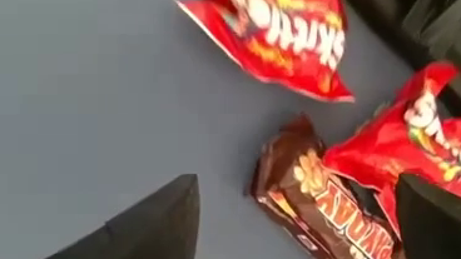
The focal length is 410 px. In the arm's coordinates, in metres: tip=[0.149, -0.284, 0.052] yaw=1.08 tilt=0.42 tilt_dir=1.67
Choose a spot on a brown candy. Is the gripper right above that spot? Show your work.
Brown candy: at (303, 195)
Where the gripper would land: (236, 149)
Gap right in the image ≈ 0.021 m
Gap up in the image ≈ -0.016 m
Image right, in the arm's axes = (cos(yaw), sin(yaw)) = (cos(1.08), sin(1.08)) = (0.471, 0.882)
Image up, in the arm's axes = (-sin(yaw), cos(yaw)) = (-0.882, 0.471)
Move = gap right × image right + gap up × image up = 0.021 × (0.471, 0.882) + (-0.016) × (-0.882, 0.471) = (0.024, 0.011) m
Goal = tip + move = (0.149, -0.284) + (0.024, 0.011) = (0.173, -0.273) m
Distance to move = √(0.024² + 0.011²) = 0.026 m
Lined up (within 0.02 m)? 0.026 ≥ 0.02, so no
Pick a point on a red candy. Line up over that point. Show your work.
Red candy: at (267, 13)
Where the gripper would land: (236, 149)
Gap right in the image ≈ 0.004 m
Gap up in the image ≈ 0.050 m
Image right, in the arm's axes = (cos(yaw), sin(yaw)) = (cos(1.08), sin(1.08)) = (0.471, 0.882)
Image up, in the arm's axes = (-sin(yaw), cos(yaw)) = (-0.882, 0.471)
Move = gap right × image right + gap up × image up = 0.004 × (0.471, 0.882) + 0.050 × (-0.882, 0.471) = (-0.042, 0.027) m
Goal = tip + move = (0.149, -0.284) + (-0.042, 0.027) = (0.107, -0.257) m
Distance to move = √((-0.042)² + 0.027²) = 0.050 m
Lined up before the move (within 0.02 m)? 0.050 ≥ 0.02, so no
